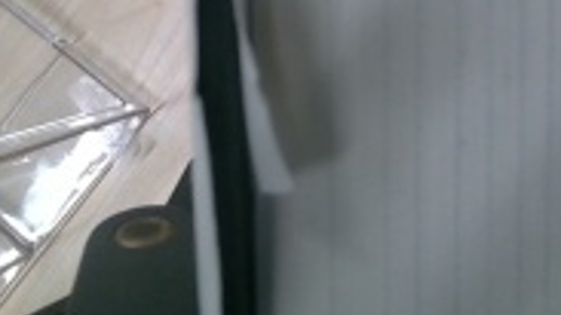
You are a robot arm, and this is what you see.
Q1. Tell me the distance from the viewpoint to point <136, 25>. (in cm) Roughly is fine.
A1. 28

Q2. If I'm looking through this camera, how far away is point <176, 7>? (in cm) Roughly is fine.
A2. 27

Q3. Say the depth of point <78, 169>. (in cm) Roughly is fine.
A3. 29

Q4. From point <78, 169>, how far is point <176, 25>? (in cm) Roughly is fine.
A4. 7

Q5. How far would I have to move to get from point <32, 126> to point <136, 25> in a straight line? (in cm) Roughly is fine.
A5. 6

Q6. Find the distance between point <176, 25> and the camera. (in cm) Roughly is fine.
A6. 28

